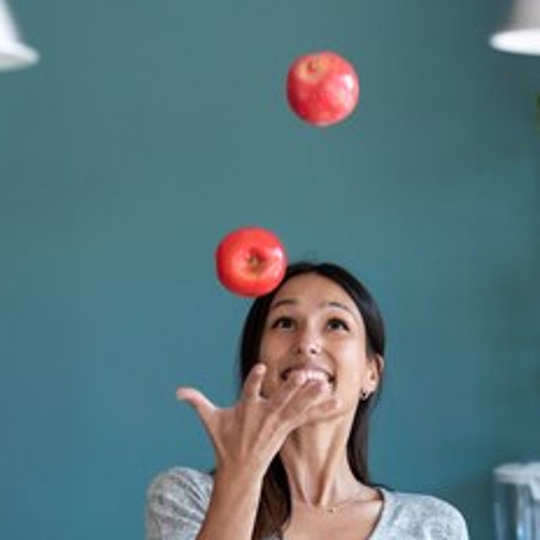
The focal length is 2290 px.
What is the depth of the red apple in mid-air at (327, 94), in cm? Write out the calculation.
Edge pixels: (322, 50), (323, 128)
Real size ≈ 10.2 cm
Apparent size = √((323 - 322)² + (128 - 50)²) = 78 px
Depth = focal length × real size / apparent size = 2290 × 10.2 / 78 = 299.5 cm
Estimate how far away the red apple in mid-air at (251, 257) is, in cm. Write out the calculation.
Edge pixels: (214, 262), (287, 262)
Real size ≈ 9.6 cm
Apparent size = 287 - 214 = 73 px
Depth = focal length × real size / apparent size = 2290 × 9.6 / 73 = 301.2 cm
